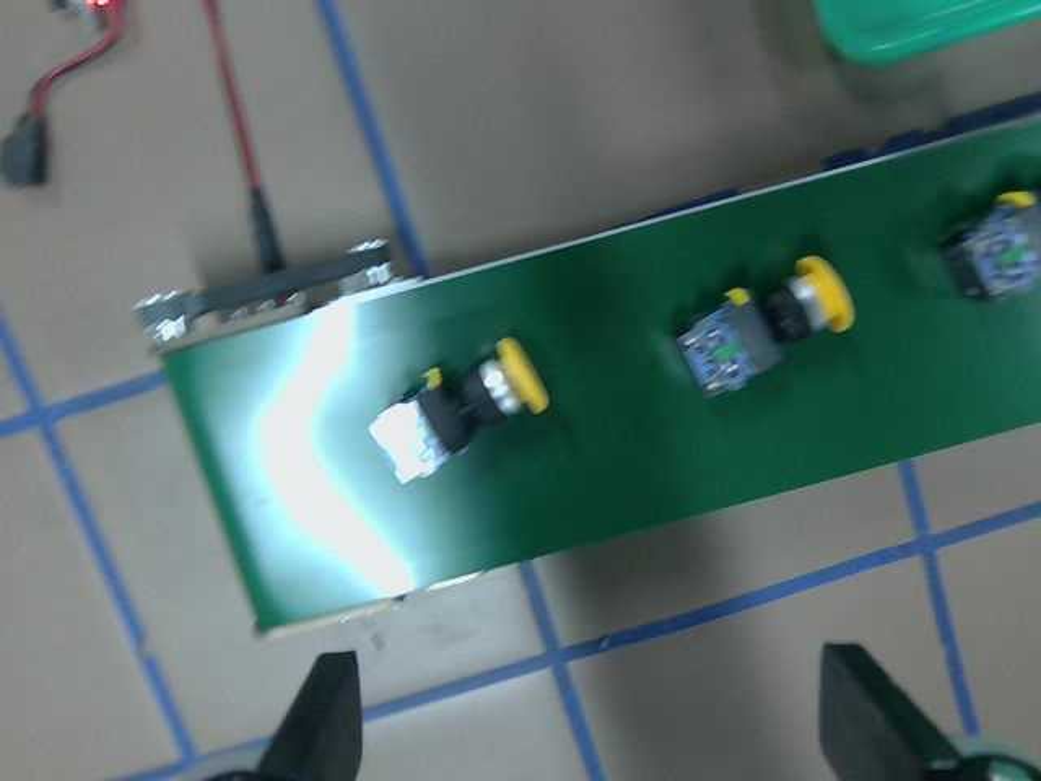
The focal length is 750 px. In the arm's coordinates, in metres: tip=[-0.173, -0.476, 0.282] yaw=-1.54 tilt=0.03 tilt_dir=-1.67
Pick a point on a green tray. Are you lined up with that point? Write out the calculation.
Green tray: pixel (869, 31)
Where the gripper would land: (538, 457)
Error right in the image ≈ 0.185 m
Error up in the image ≈ 0.219 m
Image right, in the arm's axes = (cos(yaw), sin(yaw)) = (cos(-1.54), sin(-1.54)) = (0.031, -1.000)
Image up, in the arm's axes = (-sin(yaw), cos(yaw)) = (1.000, 0.031)
Move = error right * image right + error up * image up = 0.185 * (0.031, -1.000) + 0.219 * (1.000, 0.031) = (0.225, -0.178) m
New position = tip + move = (-0.173, -0.476) + (0.225, -0.178) = (0.052, -0.654) m
Distance to move = sqrt(0.225^2 + (-0.178)^2) = 0.287 m
Lined up (within 0.02 m)? 0.287 >= 0.02, so no
